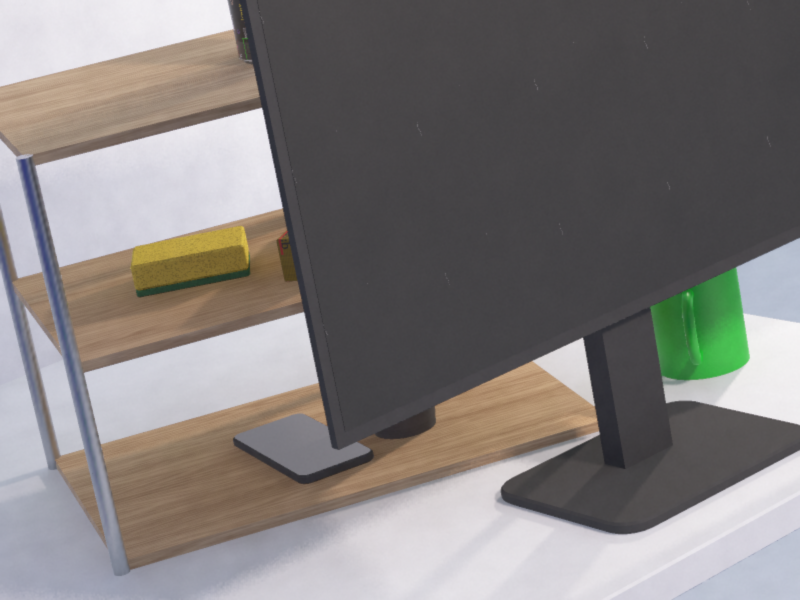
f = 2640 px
- What is the Euclidean distance between the phone located at 301,449 and the mug located at 702,330?
[A] 0.37 m
[B] 1.04 m
[C] 0.62 m
- A
- What's the spatial distance between the monitor located at 533,213 and the spot at pixel 666,36?
[A] 0.04 m
[B] 0.19 m
[C] 0.09 m
- B
- If I drew a straight line from the spot at pixel 271,186 to the spot at pixel 232,426, how long would it be?
[A] 0.52 m
[B] 0.97 m
- A
- Next, the distance between the spot at pixel 637,211 and the sponge located at 190,261.
[A] 0.23 m
[B] 0.40 m
- B
- depth from camera for the mug located at 702,330
[A] 9.58 m
[B] 1.15 m
[C] 4.73 m
[D] 2.33 m
- D
